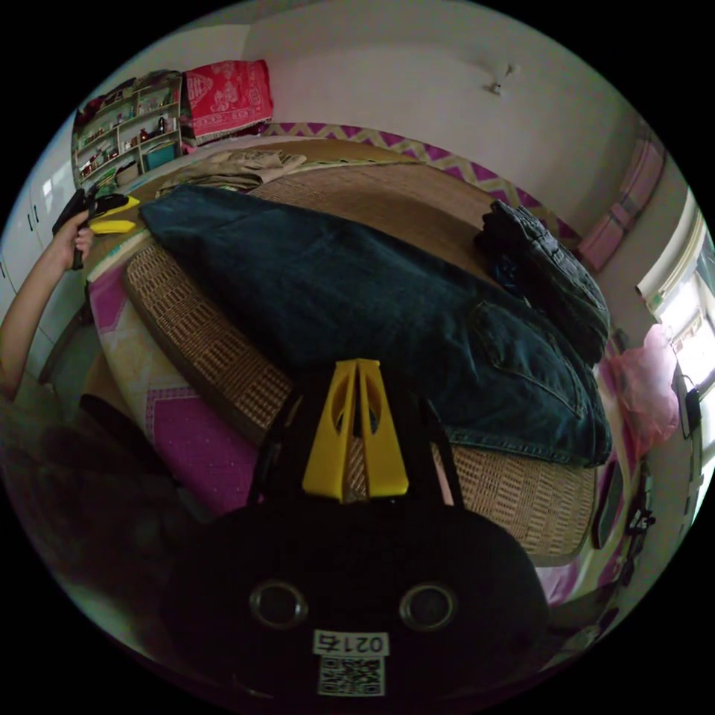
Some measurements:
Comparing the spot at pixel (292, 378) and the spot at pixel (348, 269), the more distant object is the spot at pixel (348, 269).
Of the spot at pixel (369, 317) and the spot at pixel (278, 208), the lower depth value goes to the spot at pixel (369, 317).
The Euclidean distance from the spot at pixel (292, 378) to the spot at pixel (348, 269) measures 0.196 meters.
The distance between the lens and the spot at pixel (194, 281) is 0.286 meters.
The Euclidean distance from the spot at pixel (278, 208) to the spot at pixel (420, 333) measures 0.445 meters.
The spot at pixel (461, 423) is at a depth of 0.229 meters.
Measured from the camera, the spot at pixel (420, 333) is 0.272 meters away.
